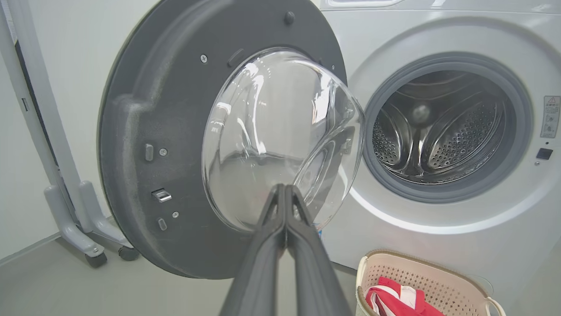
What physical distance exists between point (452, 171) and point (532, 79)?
22.0cm

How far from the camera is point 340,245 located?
2.172ft

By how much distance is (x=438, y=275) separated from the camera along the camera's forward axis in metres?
0.534

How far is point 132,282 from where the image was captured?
0.480 metres

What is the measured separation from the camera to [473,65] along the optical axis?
1.360ft

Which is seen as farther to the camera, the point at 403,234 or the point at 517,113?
the point at 403,234

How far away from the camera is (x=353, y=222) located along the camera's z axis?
2.026 feet

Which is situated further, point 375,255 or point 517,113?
point 375,255

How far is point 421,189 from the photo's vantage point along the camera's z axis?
52.4 centimetres

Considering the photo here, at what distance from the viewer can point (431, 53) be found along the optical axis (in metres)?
0.431

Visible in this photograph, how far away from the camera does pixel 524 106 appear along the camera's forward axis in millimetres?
403

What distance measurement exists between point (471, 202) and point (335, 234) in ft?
1.119

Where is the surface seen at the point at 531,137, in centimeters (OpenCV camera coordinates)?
(48.4, -4.0, 40.9)

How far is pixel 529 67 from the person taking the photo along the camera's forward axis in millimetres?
380

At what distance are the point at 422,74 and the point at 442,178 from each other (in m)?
0.241

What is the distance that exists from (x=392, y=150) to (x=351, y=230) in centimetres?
24.8

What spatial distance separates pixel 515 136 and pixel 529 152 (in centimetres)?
4.0

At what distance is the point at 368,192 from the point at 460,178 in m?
0.200

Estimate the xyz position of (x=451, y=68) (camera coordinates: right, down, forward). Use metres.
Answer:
(0.332, -0.173, 0.431)

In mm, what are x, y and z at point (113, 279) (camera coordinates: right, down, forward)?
(-371, 268, 477)
